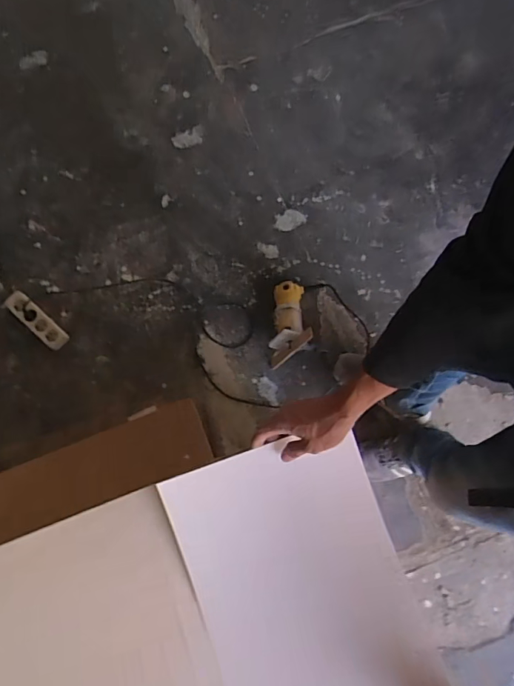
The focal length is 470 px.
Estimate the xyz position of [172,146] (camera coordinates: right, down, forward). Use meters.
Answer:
(-0.264, -0.612, 1.463)

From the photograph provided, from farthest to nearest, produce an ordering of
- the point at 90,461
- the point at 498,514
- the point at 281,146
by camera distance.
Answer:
the point at 281,146 → the point at 90,461 → the point at 498,514

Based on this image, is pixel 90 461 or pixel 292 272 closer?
pixel 90 461

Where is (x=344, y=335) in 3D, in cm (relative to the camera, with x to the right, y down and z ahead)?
(24.6, -2.2, 133.0)

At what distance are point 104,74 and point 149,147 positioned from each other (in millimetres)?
272

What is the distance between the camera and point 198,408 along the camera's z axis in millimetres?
1270

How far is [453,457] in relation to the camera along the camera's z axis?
2.668 feet

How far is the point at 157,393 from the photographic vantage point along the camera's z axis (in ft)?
4.205

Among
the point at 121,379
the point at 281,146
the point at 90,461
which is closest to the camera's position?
the point at 90,461

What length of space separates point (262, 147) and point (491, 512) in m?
1.199

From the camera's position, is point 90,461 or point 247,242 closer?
point 90,461

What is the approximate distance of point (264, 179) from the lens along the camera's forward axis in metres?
1.430

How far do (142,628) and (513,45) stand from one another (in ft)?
6.018

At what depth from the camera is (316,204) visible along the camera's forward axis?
1415mm

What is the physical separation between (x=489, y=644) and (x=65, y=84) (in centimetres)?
198.0

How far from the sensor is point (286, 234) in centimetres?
139.7

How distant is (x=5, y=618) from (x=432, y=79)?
1713mm

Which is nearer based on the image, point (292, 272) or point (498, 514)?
point (498, 514)

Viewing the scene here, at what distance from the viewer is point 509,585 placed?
3.855 ft

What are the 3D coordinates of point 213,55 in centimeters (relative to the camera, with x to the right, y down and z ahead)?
(-14.0, -92.9, 152.2)

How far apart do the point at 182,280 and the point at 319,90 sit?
75.0cm

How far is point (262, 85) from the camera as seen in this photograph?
1496 millimetres

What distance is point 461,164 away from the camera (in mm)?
1424
